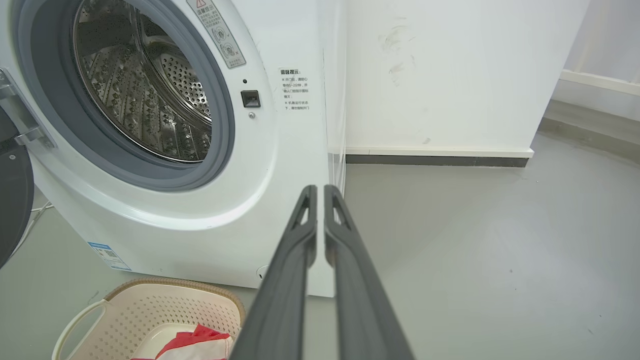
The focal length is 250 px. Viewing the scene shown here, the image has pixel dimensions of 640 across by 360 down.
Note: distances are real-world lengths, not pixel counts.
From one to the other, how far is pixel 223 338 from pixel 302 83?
514 millimetres

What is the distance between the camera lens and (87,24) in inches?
16.96

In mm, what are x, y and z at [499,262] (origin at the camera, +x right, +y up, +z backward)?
(461, -211, -640)

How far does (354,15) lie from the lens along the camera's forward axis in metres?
0.734

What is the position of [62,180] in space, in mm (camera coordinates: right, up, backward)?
(-494, 0, -456)

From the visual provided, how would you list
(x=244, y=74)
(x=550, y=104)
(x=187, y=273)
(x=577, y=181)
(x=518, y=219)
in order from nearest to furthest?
1. (x=244, y=74)
2. (x=187, y=273)
3. (x=518, y=219)
4. (x=577, y=181)
5. (x=550, y=104)

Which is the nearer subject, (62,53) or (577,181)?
(62,53)

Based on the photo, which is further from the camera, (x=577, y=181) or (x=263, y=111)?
(x=577, y=181)

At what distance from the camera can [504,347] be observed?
488 mm

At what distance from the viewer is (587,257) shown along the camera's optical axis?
623 millimetres

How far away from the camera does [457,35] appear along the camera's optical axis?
72.2 cm

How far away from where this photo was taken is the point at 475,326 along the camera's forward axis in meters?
0.525

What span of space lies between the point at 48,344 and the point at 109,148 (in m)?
0.515

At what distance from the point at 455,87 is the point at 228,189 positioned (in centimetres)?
77.0

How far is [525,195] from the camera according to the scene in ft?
2.688

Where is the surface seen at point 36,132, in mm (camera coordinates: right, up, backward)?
(-489, 81, -404)

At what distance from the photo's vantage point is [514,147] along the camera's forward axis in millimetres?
887

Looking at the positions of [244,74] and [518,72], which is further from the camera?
[518,72]

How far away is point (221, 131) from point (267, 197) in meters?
0.121

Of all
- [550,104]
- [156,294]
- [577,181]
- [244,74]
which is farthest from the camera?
[550,104]

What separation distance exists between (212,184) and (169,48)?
51.1 centimetres

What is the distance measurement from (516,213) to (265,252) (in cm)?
76.2

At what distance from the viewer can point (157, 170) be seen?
1.559ft
